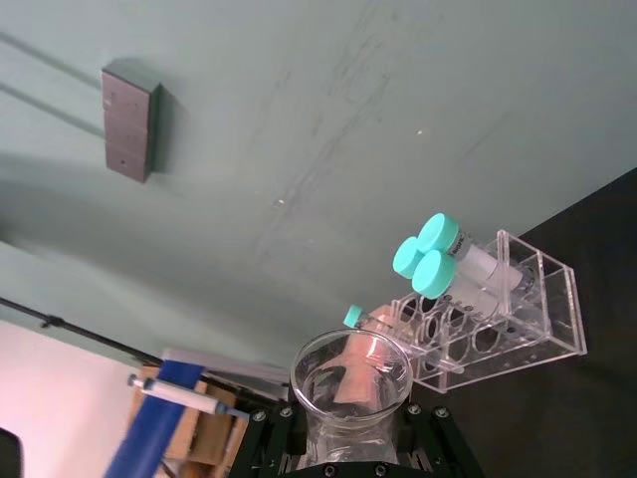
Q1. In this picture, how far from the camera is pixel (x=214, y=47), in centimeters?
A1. 49.4 cm.

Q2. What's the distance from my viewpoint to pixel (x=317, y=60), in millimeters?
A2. 475 mm.

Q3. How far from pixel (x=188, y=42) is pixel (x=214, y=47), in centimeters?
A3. 3.5 cm.

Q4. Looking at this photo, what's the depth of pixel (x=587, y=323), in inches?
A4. 11.9 in.

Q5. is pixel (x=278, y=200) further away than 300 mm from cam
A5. Yes.

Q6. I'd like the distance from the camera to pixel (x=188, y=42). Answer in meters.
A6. 0.497 m.

